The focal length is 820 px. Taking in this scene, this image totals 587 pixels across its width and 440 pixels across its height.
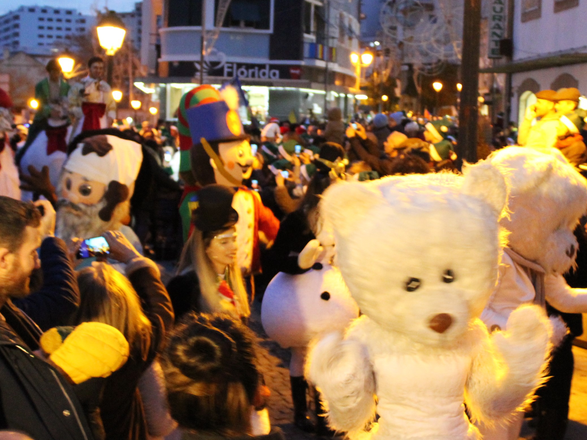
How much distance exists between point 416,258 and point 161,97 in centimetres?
4048

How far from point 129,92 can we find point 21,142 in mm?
35714

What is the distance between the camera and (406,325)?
2.76 m

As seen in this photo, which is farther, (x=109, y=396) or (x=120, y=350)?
(x=109, y=396)

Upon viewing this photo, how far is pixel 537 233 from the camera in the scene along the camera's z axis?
3.96 m

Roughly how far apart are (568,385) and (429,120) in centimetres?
1022

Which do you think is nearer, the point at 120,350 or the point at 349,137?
the point at 120,350

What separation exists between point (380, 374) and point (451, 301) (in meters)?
0.42

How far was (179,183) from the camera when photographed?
934 cm

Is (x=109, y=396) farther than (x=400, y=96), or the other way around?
(x=400, y=96)

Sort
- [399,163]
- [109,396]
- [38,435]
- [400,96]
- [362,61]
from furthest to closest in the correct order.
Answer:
1. [400,96]
2. [362,61]
3. [399,163]
4. [109,396]
5. [38,435]

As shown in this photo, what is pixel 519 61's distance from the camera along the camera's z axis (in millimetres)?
20743

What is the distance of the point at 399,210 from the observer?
272cm

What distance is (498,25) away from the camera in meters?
23.1

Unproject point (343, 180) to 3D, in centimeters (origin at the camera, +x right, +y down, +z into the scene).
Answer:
(21, -16, 334)

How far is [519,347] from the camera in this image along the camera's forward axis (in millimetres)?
2964

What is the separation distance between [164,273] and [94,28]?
41.1m

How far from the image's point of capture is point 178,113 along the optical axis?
7.09 m

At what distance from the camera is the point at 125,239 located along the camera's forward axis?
14.0 feet

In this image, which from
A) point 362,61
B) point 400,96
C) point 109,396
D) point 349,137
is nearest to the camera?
point 109,396

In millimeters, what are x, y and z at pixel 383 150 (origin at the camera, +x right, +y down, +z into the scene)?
(1393, -1076, 12562)

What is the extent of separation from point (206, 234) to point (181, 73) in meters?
36.7

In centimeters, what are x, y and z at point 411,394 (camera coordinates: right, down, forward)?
(41, 61, 286)
